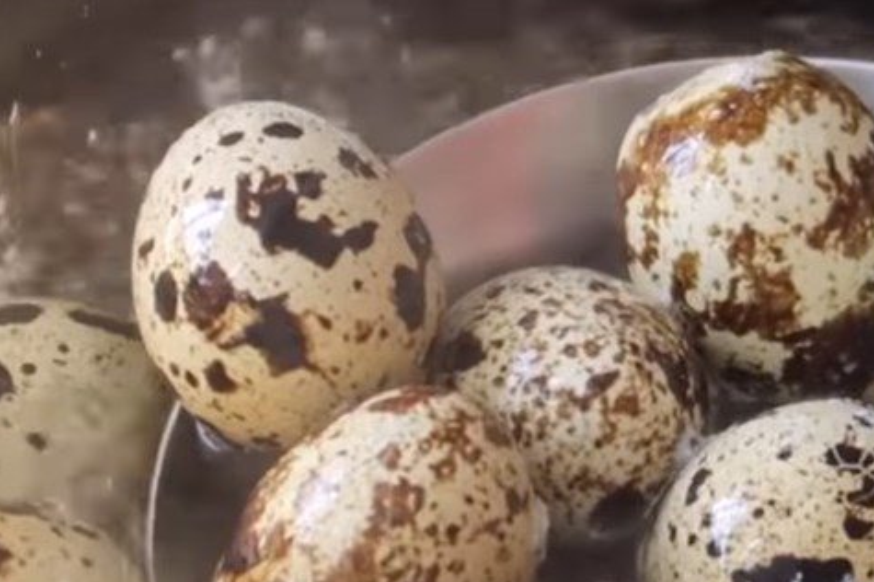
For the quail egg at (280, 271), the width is 27 mm.
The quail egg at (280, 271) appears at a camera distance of 274 mm.
